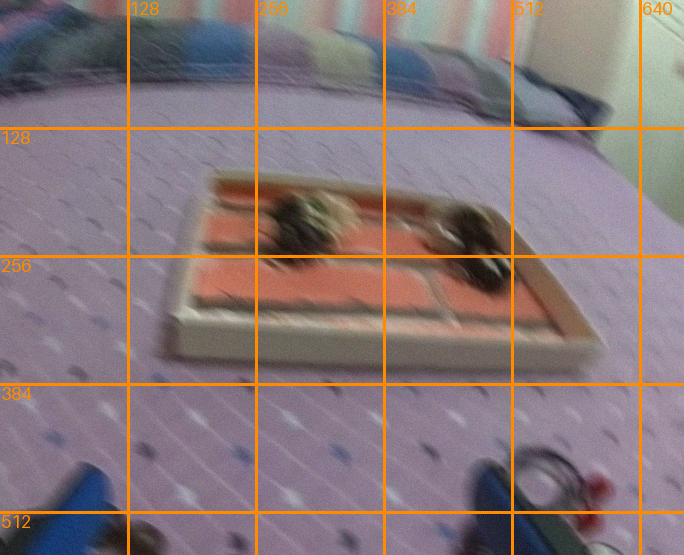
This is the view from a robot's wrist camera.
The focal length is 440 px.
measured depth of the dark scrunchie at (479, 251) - 42.1 cm
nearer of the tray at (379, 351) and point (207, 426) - point (207, 426)
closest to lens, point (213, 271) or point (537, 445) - point (537, 445)
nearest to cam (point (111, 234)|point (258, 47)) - point (111, 234)
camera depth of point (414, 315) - 35.1 cm
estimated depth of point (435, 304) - 37.0 cm
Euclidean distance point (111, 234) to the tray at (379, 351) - 27.3 cm
